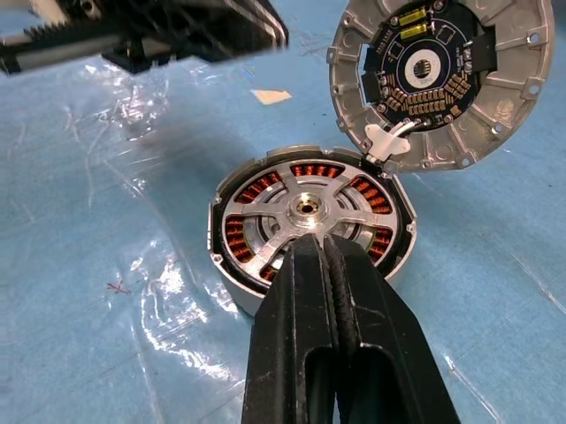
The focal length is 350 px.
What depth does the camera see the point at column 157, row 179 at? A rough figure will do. About 0.24 metres from the camera.
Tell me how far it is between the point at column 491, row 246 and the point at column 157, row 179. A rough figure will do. ~0.20 metres
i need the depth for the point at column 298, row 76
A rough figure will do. 0.31 metres from the camera.
